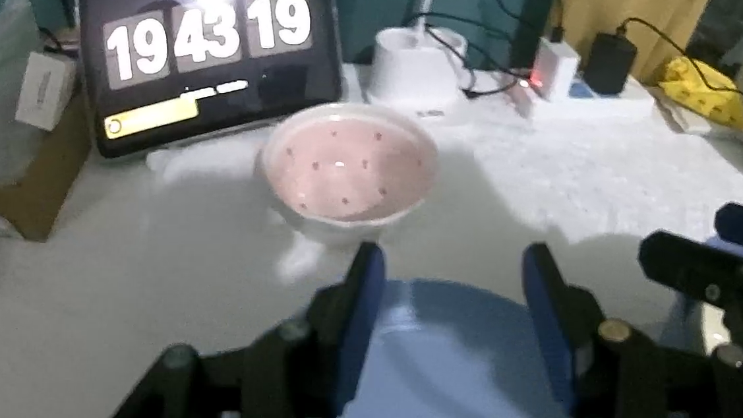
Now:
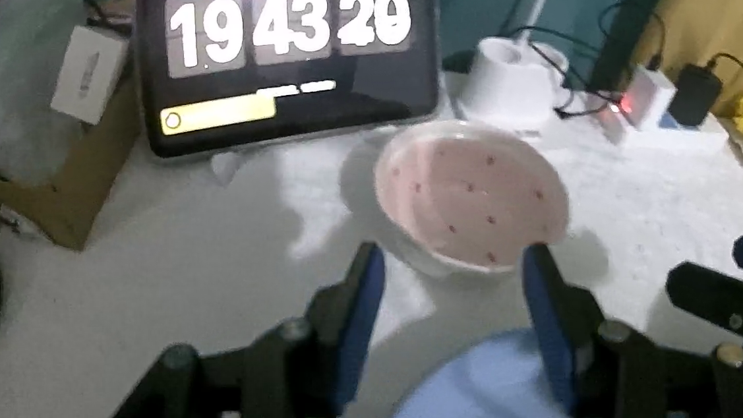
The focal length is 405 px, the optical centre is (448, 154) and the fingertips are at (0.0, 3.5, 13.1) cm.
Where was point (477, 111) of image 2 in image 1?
[380, 96]
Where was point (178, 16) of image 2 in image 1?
[113, 38]
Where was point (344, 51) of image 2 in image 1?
[253, 54]
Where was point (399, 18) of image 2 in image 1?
[300, 20]
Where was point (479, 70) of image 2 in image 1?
[379, 59]
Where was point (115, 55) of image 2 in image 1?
[62, 72]
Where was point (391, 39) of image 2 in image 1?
[294, 39]
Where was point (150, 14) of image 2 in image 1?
[92, 38]
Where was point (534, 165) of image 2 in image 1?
[417, 138]
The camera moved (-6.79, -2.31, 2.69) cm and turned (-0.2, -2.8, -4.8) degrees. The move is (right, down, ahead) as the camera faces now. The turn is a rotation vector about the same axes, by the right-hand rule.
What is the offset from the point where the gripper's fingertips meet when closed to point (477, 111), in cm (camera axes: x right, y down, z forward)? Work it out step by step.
Same point in image 1: (380, 96)
Lens distortion: small
With the camera's turn undone = (380, 96) rotated by (0.2, 2.8, 4.8) degrees = (405, 90)
Disparity in x = 405 - 477 = -72 px
Pixels from centre = 405 - 448 = -43 px
Depth = (focal length * move right - pixels from centre * move ahead) / disparity = (405 * (-6.79) - (-43) * 2.69) / (-72) = (-2749.95 - (-115.67)) / (-72) = -2634.28 / (-72) = 36.6 cm
Right of the camera = (x - centre x) * depth / focal length = (477 - 448) * 36.6 / 405 = 2.6 cm
Down from the camera = (y - centre y) * depth / focal length = (111 - 154) * 36.6 / 405 = -3.9 cm
From the fingertips = (right, down, depth) - fingertips = (2.6, -3.9, 36.6) - (0.0, 3.5, 13.1) = (2.6, -7.4, 23.5) cm
Is that point where the fingertips would close? no
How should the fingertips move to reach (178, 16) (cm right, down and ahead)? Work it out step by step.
Same point in image 1: (113, 38)
Lens distortion: too large to triangulate
Estimated depth ≈ 22.8 cm
Right of the camera ≈ -19.2 cm
Down from the camera ≈ -9.8 cm
From the fingertips = (right, down, depth) - fingertips = (-19.2, -9.8, 22.8) - (0.0, 3.5, 13.1) = (-19.2, -13.3, 9.7) cm
Is that point where the fingertips would close? no
